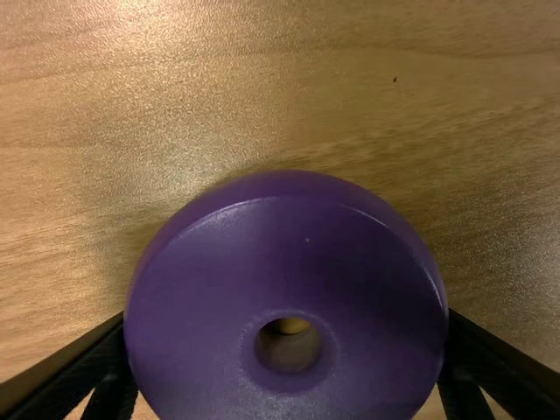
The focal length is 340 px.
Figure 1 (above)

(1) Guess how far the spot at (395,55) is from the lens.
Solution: 79 mm.
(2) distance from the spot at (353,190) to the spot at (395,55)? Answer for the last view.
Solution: 34 mm.
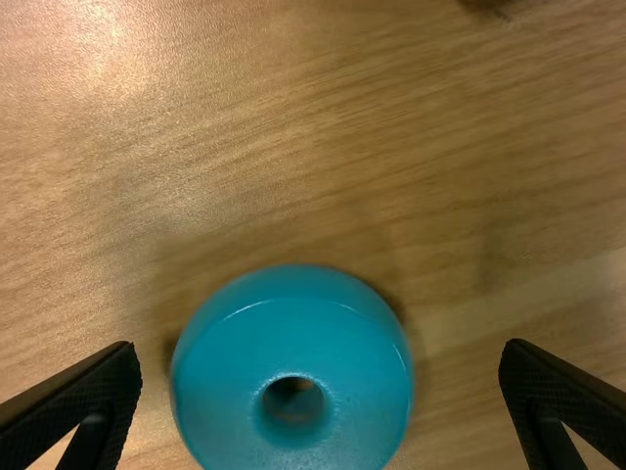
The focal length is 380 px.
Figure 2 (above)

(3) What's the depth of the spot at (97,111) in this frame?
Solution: 94 mm.
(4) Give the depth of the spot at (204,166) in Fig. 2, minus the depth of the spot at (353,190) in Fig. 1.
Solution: 24 mm.
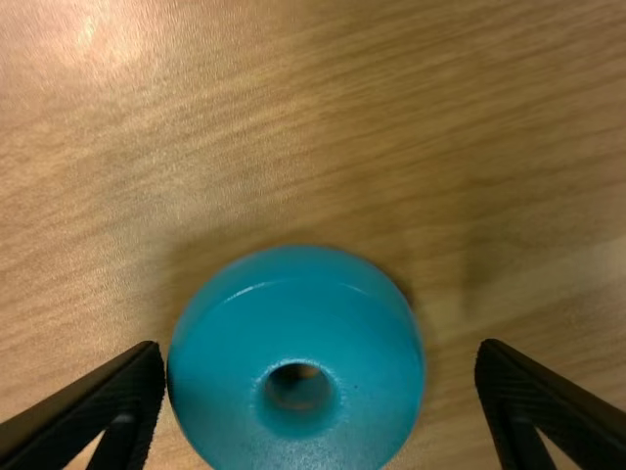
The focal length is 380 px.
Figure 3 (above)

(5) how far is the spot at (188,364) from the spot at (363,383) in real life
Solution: 38 mm.
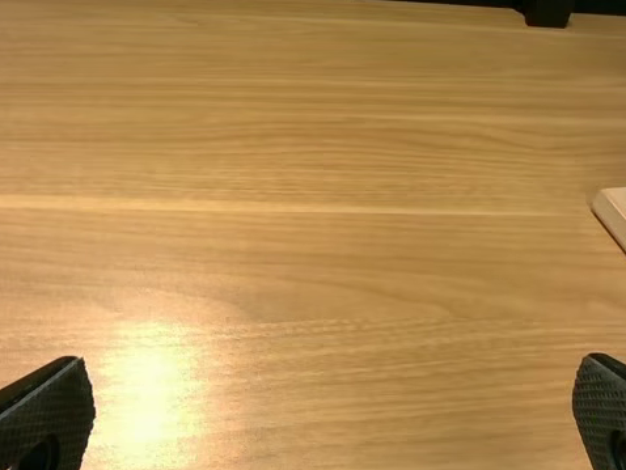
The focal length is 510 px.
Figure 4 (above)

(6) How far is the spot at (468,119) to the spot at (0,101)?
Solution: 353 mm.
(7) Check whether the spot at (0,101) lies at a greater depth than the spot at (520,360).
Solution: Yes.
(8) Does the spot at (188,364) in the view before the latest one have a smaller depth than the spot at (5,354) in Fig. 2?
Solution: Yes.
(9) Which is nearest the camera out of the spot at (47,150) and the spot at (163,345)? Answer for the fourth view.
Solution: The spot at (163,345).
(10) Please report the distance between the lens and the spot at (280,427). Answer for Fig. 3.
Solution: 86 mm.
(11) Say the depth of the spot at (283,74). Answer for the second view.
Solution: 94 mm.
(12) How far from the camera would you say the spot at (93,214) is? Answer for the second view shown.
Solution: 99 mm.
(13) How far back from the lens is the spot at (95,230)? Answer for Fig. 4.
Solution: 291 mm.
